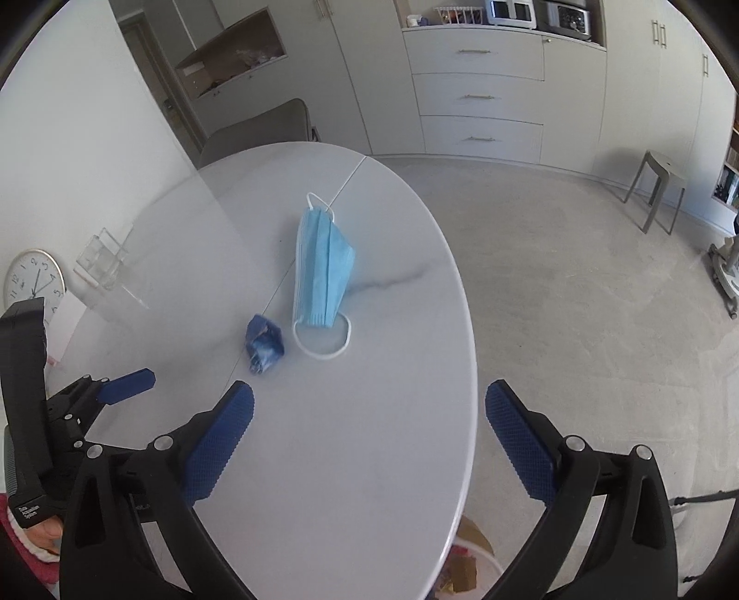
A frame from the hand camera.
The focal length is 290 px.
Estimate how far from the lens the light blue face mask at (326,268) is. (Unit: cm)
Close to 26.6 centimeters.
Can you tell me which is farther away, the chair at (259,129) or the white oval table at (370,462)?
The chair is the more distant one.
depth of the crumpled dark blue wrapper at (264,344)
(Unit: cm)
Around 25.4 centimeters.
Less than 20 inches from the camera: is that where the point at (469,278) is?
no
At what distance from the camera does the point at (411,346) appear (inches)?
Roughly 9.4 inches from the viewpoint.
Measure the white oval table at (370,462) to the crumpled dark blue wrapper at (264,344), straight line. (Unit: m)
The distance is about 0.142 meters.
